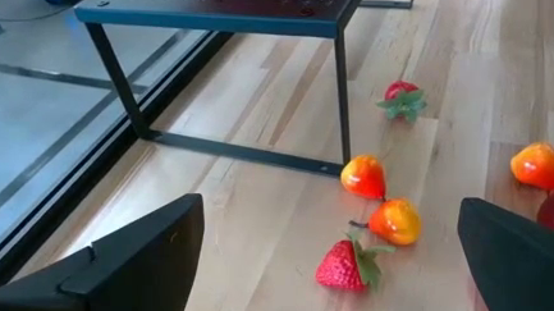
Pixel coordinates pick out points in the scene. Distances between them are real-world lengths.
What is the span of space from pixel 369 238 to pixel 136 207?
0.194m

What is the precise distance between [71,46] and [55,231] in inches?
99.95

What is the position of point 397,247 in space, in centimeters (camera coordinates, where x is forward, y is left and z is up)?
(28.4, -8.4, -6.4)

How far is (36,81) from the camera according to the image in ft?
7.516

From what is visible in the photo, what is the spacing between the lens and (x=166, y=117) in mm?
441

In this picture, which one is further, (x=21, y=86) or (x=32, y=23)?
(x=32, y=23)

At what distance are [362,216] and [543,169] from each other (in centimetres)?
13.3

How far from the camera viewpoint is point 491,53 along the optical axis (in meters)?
0.428

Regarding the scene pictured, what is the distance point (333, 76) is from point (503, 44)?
7.48 inches

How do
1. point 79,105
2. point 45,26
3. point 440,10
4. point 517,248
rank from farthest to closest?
1. point 45,26
2. point 79,105
3. point 440,10
4. point 517,248

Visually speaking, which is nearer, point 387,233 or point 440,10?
point 387,233

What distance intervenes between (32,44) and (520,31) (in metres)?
2.908

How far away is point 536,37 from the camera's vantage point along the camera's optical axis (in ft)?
1.431

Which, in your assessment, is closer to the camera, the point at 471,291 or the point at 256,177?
the point at 471,291

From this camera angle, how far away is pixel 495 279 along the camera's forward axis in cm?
8.9

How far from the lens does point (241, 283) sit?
286 millimetres

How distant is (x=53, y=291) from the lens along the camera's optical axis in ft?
0.203

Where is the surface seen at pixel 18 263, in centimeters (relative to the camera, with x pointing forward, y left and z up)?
(32.7, 19.8, -8.2)

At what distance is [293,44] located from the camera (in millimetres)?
509

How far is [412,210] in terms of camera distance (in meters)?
0.276

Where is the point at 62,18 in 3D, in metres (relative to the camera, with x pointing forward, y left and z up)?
(2.879, 1.466, 0.937)

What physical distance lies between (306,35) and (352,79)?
18.6 cm

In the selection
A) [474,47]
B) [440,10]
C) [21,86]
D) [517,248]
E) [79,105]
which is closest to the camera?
[517,248]
